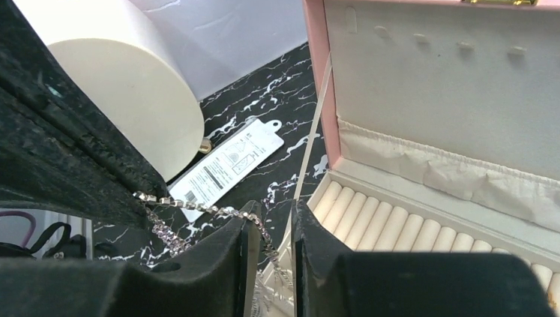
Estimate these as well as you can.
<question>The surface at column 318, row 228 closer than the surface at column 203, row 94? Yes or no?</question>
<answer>yes</answer>
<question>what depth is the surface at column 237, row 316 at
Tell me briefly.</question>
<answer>It's 8.8 cm away.</answer>
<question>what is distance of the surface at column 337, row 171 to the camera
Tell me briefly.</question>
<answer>32.2 cm from the camera.</answer>
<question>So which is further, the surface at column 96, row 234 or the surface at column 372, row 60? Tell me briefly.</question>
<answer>My answer is the surface at column 96, row 234.</answer>
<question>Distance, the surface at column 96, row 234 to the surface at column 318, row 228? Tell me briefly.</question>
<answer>Roughly 49.3 cm in a straight line.</answer>
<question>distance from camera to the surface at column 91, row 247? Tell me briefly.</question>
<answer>The camera is 47.9 cm from the surface at column 91, row 247.</answer>
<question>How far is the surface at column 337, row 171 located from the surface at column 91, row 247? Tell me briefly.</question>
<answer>I'd say 38.8 cm.</answer>
